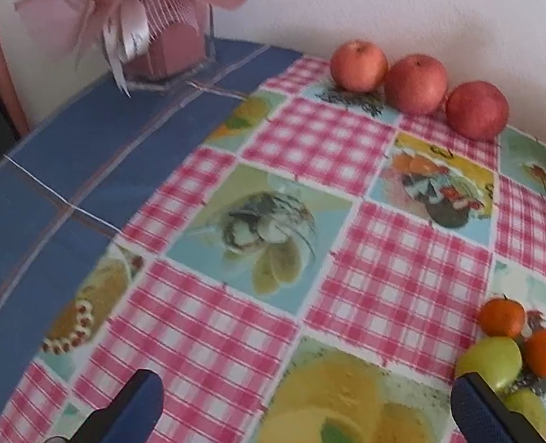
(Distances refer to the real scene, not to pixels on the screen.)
range pixel <249, 26> to pixel <236, 160>	0.32 meters
spatial distance pixel <198, 314> to pixel <186, 272>	0.04 meters
dist pixel <366, 269> to pixel <499, 164>	0.23 meters
pixel <186, 272> camera distance	0.25 meters
pixel <198, 314> vs pixel <249, 26> farther	pixel <249, 26>
